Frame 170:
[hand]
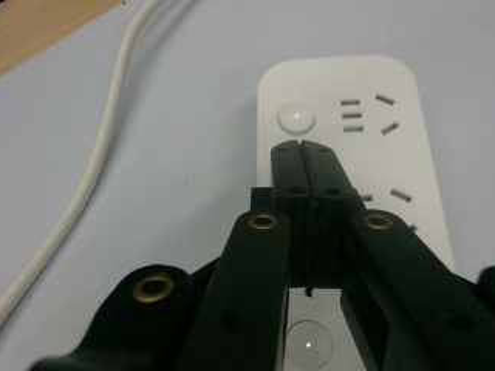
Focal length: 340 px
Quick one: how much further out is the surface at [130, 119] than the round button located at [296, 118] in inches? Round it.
2 in
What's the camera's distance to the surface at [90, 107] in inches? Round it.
8 in
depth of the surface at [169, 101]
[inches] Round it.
8 in
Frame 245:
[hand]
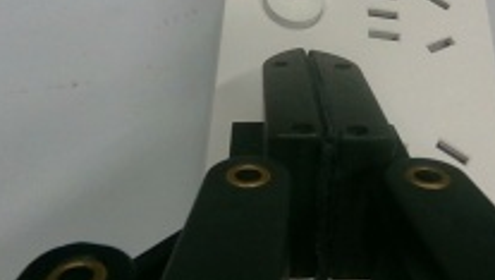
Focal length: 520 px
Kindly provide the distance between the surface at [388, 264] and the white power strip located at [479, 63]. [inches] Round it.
3 in
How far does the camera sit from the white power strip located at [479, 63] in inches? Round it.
5 in
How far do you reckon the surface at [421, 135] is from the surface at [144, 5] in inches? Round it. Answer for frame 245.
4 in
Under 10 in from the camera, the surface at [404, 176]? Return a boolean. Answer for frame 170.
True
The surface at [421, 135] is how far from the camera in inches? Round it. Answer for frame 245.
5 in
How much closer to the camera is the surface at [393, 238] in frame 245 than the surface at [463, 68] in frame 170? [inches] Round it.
4 in
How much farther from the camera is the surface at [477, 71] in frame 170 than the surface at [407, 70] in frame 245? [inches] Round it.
2 in
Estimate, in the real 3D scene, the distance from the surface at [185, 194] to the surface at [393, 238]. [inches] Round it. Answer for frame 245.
3 in
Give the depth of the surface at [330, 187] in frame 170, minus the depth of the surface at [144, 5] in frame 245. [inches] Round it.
-3 in
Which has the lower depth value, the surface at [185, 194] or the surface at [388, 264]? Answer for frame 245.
The surface at [388, 264]
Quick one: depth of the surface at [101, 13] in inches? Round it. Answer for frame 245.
6 in
